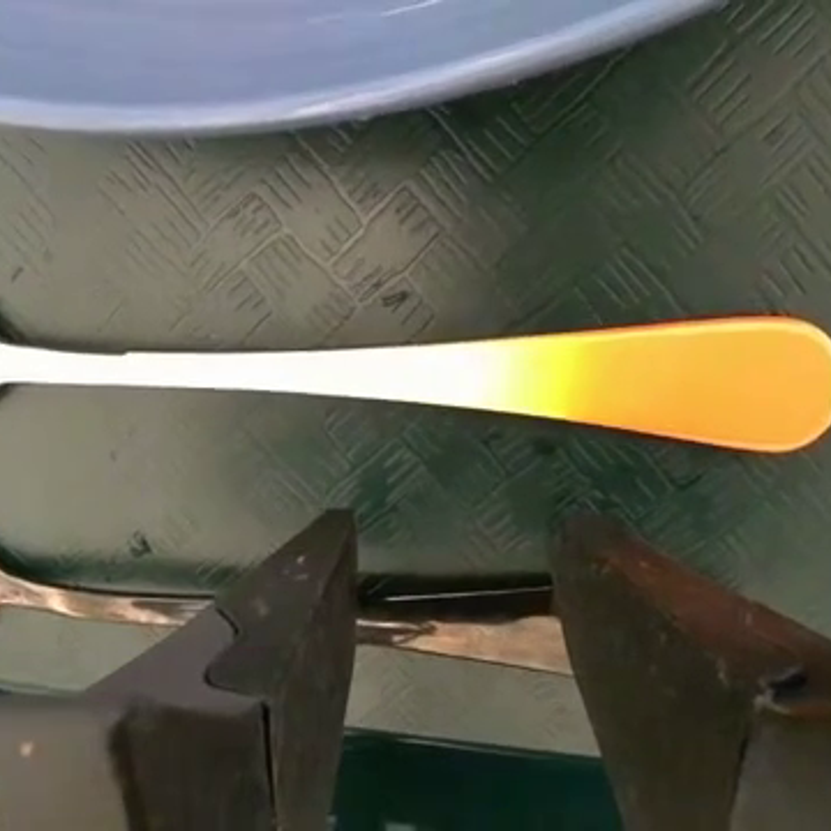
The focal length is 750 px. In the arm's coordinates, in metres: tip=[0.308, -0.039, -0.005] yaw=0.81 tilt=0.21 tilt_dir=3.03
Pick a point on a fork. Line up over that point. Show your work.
Fork: pixel (728, 382)
Going straight down, the gripper lands at: (458, 534)
Gap right in the picture ≈ 0.037 m
Gap up in the picture ≈ 0.025 m
Picture right, in the arm's axes = (cos(yaw), sin(yaw)) = (cos(0.81), sin(0.81)) = (0.689, 0.724)
Picture up, in the arm's axes = (-sin(yaw), cos(yaw)) = (-0.724, 0.689)
Move = gap right × picture right + gap up × picture up = 0.037 × (0.689, 0.724) + 0.025 × (-0.724, 0.689) = (0.007, 0.044) m
Goal = tip + move = (0.308, -0.039) + (0.007, 0.044) = (0.315, 0.005) m
Length of the move = √(0.007² + 0.044²) = 0.045 m
Lined up before the move (within 0.02 m)? 0.045 ≥ 0.02, so no
